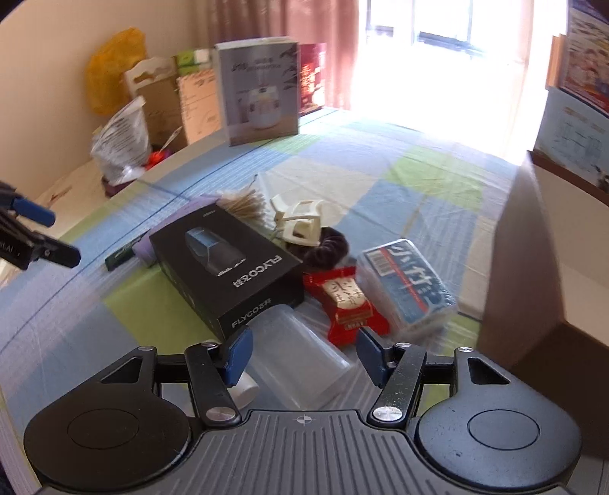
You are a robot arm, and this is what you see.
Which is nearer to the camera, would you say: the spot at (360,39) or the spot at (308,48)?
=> the spot at (308,48)
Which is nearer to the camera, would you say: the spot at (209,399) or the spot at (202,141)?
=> the spot at (209,399)
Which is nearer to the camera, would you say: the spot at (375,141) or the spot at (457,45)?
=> the spot at (375,141)
